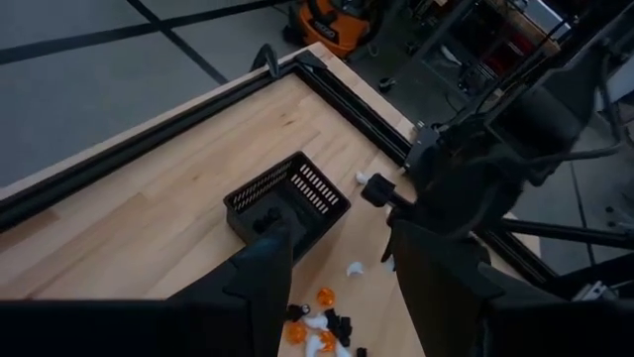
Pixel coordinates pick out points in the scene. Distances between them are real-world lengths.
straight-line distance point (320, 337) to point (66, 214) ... 31.1 cm.
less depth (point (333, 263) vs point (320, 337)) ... Point (320, 337).
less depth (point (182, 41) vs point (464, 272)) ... Point (464, 272).
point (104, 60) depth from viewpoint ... 145.2 cm.
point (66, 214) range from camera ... 32.8 cm.
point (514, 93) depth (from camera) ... 32.9 cm.
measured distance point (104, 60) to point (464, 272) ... 180.8 cm.
